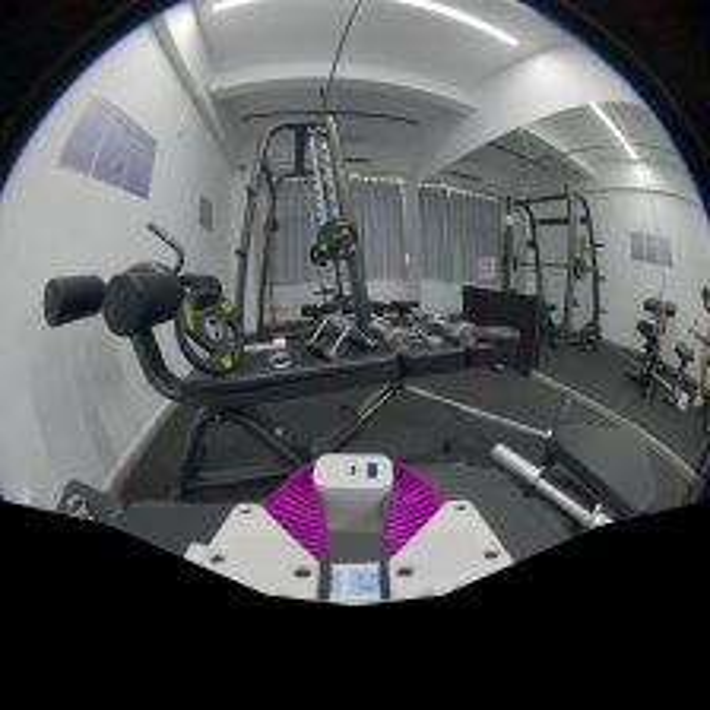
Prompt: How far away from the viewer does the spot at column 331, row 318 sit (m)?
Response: About 0.925 m

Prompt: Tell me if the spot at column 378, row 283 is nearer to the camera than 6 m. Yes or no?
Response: Yes

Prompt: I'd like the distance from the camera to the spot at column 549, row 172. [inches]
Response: About 125.8 in

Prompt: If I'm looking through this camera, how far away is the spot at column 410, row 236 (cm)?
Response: About 437.0 cm

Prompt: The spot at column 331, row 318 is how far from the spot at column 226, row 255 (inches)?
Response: About 122.6 in

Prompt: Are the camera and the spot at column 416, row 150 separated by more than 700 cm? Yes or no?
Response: No

